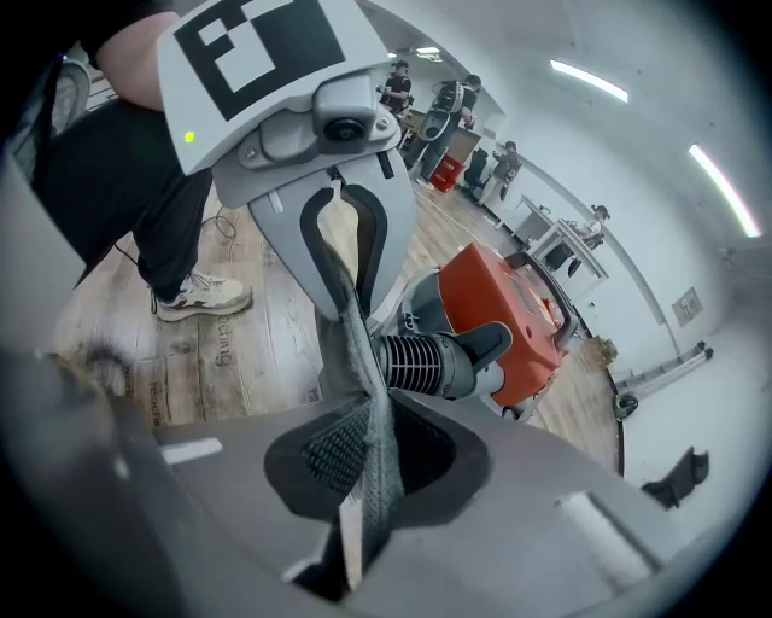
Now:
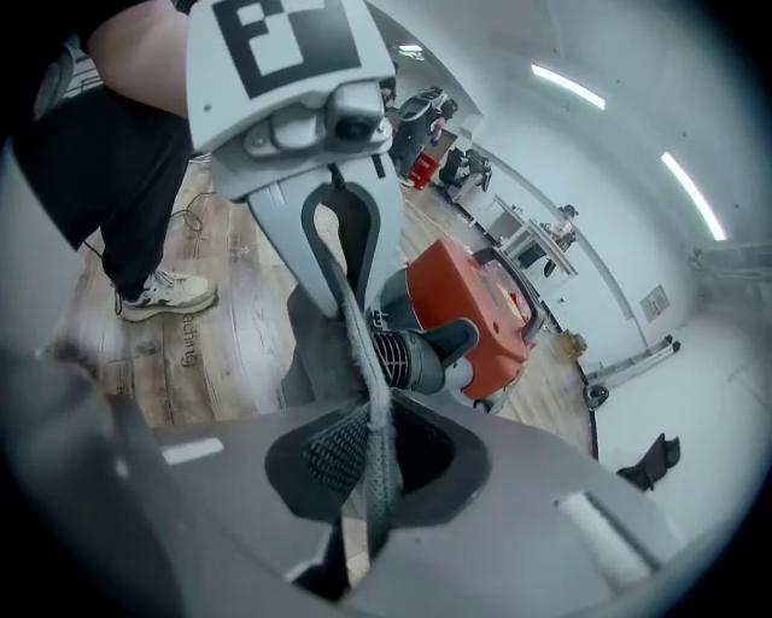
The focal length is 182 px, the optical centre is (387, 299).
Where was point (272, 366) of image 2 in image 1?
[303, 367]
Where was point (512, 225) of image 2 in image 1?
[540, 226]
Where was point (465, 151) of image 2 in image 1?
[489, 152]
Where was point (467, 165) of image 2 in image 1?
[492, 166]
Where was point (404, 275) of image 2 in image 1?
[436, 279]
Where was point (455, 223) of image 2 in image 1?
[482, 226]
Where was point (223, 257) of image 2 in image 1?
[258, 262]
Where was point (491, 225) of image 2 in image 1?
[519, 226]
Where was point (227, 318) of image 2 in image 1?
[261, 320]
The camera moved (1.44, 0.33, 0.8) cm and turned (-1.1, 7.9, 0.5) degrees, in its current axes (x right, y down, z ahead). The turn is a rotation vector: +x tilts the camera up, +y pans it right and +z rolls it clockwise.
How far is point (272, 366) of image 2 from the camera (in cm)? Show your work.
Same point in image 1: (303, 367)
Lens distortion: too large to triangulate
Depth: about 39.8 cm
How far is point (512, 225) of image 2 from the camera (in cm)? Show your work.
Same point in image 1: (540, 226)
Lens distortion: too large to triangulate
Depth: about 321.7 cm
